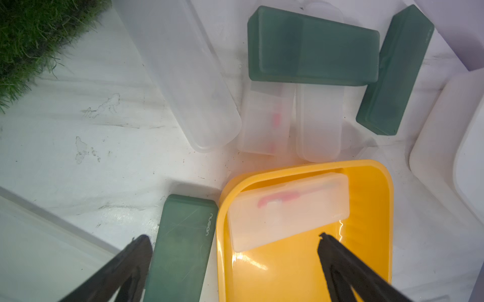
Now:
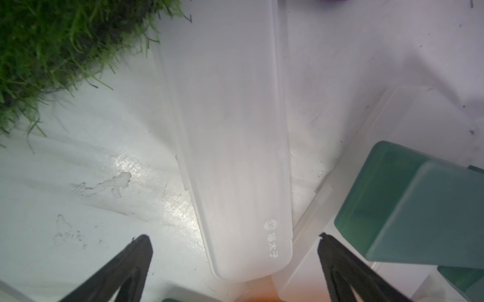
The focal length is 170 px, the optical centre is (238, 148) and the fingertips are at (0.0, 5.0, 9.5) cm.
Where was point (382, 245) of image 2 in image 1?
[266, 62]
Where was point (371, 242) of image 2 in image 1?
[257, 59]
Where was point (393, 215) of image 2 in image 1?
[261, 42]
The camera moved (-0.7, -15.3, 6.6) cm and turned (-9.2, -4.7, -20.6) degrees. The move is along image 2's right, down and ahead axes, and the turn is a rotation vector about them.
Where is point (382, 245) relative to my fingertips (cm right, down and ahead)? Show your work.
In image 1: (266, 62)
Lens distortion: small
With the camera's turn undone = (266, 62) rotated by (9.2, 4.7, 20.6) degrees = (321, 43)
Shift in y = 43 - 245 = -202 px
Pixels from centre = 43 - 148 = -105 px
Depth = (focal length * move down - pixels from centre * move ahead) / shift = (170 * (-15.3) - (-105) * 6.6) / (-202) = (-2601 - (-693)) / (-202) = -1908 / (-202) = 9.4 cm
Right of the camera: about 7.9 cm
Down from the camera: about 5.1 cm
Offset = (right, down, depth) - fingertips = (7.9, 5.1, 9.4) - (0.0, 5.0, 9.5) = (7.9, 0.1, -0.1) cm
If I closed now, would that point be between the fingertips? no
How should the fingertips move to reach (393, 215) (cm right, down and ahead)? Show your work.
In image 1: (261, 42)
Lens distortion: small, but non-square pixels can throw off triangulation
Estimated depth: about 9.7 cm
Right of the camera: about 8.8 cm
Down from the camera: about 3.6 cm
Offset = (right, down, depth) - fingertips = (8.8, 3.6, 9.7) - (0.0, 5.0, 9.5) = (8.8, -1.4, 0.2) cm
If I closed now, would that point be between the fingertips? no
